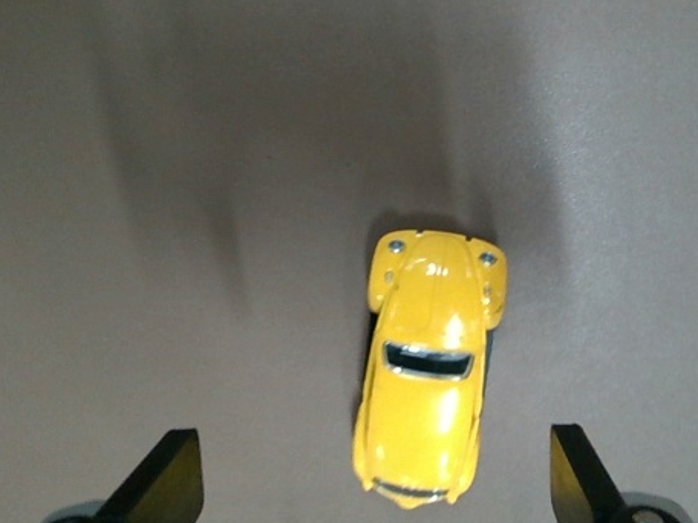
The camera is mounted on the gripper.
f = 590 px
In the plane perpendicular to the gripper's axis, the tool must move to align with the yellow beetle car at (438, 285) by 1.8 centimeters right and 3.6 centimeters up.
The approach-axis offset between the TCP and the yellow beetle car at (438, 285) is 2.4 centimeters.
